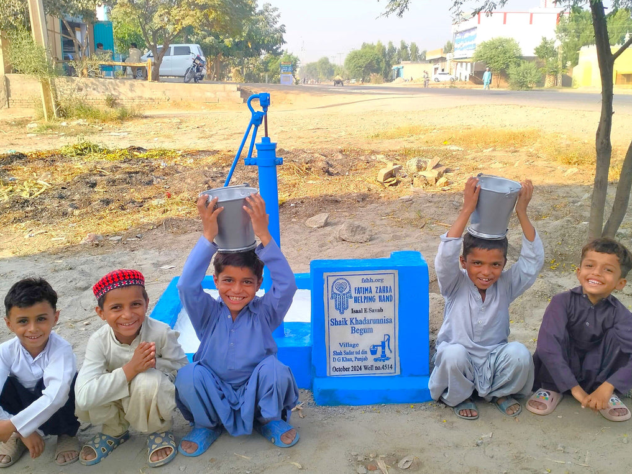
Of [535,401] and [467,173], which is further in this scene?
[467,173]

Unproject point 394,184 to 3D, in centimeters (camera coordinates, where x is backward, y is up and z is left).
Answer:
(-795, 76, -115)

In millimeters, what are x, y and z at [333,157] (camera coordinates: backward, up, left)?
(-9749, 1419, -311)

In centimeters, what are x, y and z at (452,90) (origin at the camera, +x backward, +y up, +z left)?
(-3202, 859, -798)

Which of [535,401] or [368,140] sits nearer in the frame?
[535,401]

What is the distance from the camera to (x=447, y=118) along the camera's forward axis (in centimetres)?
1420

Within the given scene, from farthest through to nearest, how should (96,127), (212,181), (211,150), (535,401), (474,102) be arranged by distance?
(474,102)
(96,127)
(211,150)
(212,181)
(535,401)

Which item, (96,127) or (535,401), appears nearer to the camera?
(535,401)

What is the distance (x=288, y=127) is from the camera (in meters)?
14.1

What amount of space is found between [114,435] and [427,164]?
22.2 feet

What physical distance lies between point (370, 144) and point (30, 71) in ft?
30.3

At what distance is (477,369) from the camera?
9.02 feet

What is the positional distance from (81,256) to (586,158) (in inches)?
293

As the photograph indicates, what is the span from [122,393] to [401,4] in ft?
12.5

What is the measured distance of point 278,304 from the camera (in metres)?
2.52

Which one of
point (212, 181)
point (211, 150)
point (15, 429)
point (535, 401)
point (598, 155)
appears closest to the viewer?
point (15, 429)

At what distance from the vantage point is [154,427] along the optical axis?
96.0 inches

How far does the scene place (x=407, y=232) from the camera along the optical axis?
5.82 m

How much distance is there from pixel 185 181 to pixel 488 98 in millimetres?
16993

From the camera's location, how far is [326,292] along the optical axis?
2871 millimetres

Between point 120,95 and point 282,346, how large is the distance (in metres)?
16.8

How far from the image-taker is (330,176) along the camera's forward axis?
340 inches

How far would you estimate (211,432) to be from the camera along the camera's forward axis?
8.41ft
